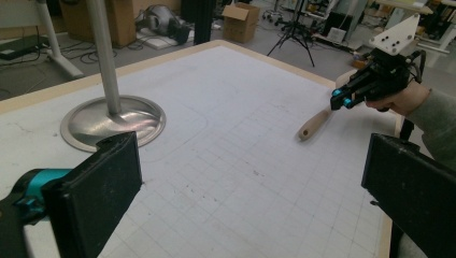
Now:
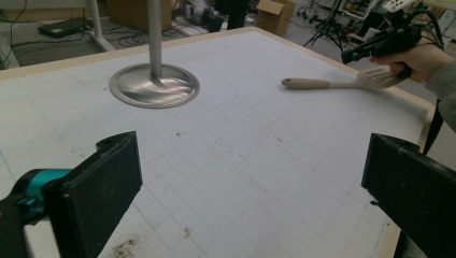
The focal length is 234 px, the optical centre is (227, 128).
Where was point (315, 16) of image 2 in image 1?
[280, 19]
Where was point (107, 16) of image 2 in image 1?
[65, 32]
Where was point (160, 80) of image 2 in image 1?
[121, 115]
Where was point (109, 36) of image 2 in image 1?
[69, 53]
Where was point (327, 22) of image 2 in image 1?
[292, 24]
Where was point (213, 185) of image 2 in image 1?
[187, 244]
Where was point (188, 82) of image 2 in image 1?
[153, 114]
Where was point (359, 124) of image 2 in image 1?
[335, 141]
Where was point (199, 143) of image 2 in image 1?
[168, 191]
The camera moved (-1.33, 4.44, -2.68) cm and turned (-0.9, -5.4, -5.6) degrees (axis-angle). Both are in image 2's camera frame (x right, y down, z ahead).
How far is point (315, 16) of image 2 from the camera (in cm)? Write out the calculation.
In image 1: (280, 19)
Lens distortion: small
Corrected for the turn = (280, 19) rotated by (0.9, 5.4, 5.6) degrees = (315, 18)
Parallax in y = 18 - 16 = 2 px, too small to triangulate
Depth ≈ 329.4 cm
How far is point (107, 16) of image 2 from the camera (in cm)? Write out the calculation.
In image 1: (65, 32)
Lens distortion: small
Corrected for the turn = (65, 32) rotated by (0.9, 5.4, 5.6) degrees = (104, 20)
Parallax in y = 20 - 16 = 4 px, too small to triangulate
Depth ≈ 225.4 cm
